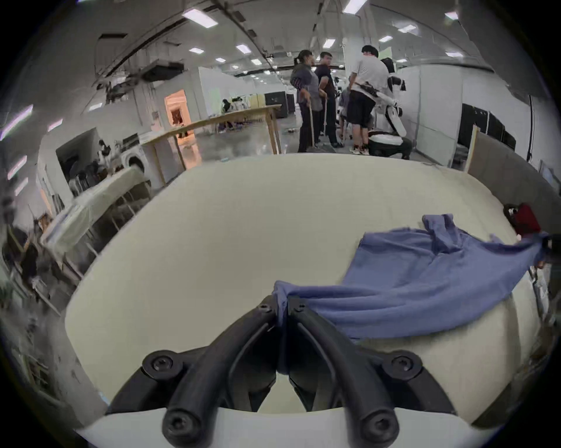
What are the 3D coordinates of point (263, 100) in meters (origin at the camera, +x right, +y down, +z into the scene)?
(-0.732, -5.249, 5.721)

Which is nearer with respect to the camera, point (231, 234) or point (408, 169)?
point (231, 234)

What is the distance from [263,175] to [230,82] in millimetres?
7425

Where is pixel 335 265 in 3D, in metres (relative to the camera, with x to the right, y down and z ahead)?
(0.104, 0.078, 0.300)

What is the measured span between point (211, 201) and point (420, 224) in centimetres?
66.4

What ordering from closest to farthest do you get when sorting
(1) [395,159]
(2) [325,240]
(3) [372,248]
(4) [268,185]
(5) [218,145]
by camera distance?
(3) [372,248]
(2) [325,240]
(4) [268,185]
(1) [395,159]
(5) [218,145]

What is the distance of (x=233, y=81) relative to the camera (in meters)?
4.995

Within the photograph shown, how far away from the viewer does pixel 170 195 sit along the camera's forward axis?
2.173 ft

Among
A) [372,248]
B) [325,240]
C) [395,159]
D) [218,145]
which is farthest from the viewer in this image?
[218,145]

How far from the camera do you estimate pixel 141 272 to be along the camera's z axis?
1.073ft

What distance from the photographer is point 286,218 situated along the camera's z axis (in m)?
0.428

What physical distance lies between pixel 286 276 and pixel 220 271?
0.451 feet

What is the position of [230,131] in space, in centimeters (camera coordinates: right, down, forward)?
(-186.6, -351.5, 542.3)

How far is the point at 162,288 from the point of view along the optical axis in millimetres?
291

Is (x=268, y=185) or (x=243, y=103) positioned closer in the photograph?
(x=268, y=185)

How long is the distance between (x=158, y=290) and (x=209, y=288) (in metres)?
0.137

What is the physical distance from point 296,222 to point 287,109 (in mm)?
7598

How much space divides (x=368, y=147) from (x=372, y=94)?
793 mm

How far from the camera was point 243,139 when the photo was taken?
13.108ft

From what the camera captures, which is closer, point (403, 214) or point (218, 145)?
point (403, 214)

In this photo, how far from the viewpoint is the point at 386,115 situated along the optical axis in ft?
5.663

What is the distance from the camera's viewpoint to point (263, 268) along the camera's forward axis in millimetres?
314

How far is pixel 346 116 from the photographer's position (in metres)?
1.851
